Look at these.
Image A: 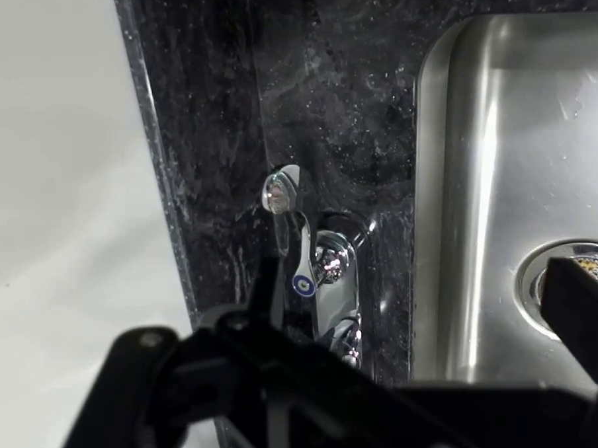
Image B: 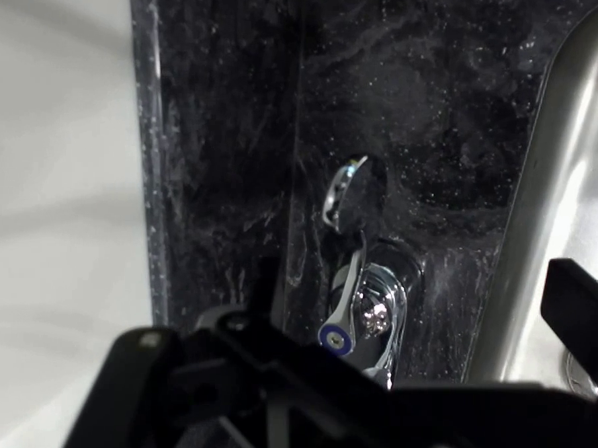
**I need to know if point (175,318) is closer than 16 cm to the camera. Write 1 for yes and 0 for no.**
0

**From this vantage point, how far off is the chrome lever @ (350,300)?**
Roughly 21.6 cm

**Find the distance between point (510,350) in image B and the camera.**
Roughly 38.7 cm

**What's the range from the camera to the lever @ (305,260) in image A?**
Roughly 32.6 cm

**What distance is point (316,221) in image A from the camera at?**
Roughly 38.7 cm

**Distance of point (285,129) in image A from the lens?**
Roughly 36.5 cm

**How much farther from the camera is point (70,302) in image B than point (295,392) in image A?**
9.0 cm

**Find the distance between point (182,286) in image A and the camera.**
Roughly 33.5 cm

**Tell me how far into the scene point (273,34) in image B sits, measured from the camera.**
Roughly 22.8 cm

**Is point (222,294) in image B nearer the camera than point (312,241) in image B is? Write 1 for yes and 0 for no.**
1

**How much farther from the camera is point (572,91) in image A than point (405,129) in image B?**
14.0 cm

